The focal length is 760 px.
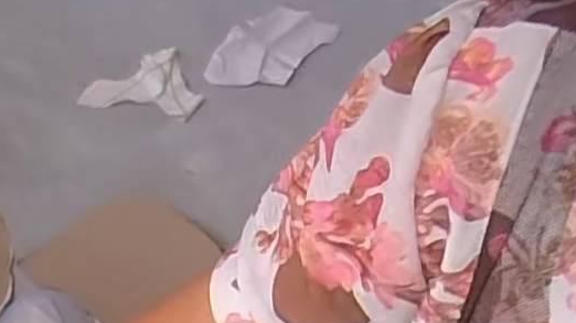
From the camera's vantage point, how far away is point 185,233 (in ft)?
3.644

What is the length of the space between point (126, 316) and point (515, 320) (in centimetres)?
89.7

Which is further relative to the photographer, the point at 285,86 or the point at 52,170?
the point at 285,86

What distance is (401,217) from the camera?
0.263m

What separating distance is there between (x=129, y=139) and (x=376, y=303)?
0.963 meters

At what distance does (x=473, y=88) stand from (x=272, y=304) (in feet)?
0.389

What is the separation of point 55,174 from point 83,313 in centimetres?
26.7

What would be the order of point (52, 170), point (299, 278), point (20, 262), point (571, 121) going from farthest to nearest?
point (52, 170), point (20, 262), point (299, 278), point (571, 121)

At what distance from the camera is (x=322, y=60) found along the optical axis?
1328 mm

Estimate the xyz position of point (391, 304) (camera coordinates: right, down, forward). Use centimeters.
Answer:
(3.8, 5.3, 28.4)

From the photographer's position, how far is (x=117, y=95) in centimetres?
122.3

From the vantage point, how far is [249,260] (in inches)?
12.64

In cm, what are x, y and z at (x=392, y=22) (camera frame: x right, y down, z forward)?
(21.9, -29.3, 162.9)

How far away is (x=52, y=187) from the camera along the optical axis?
1.111 meters

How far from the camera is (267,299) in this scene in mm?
309

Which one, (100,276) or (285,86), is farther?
(285,86)

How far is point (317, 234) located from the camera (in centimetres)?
28.7

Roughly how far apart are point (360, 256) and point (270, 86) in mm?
982

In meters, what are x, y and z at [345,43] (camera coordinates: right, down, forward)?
(0.104, -0.213, 1.384)

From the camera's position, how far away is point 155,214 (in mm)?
1096

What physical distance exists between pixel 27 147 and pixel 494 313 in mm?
1001

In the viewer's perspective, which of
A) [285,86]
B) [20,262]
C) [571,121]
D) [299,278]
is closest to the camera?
[571,121]

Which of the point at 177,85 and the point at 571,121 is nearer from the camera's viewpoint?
the point at 571,121
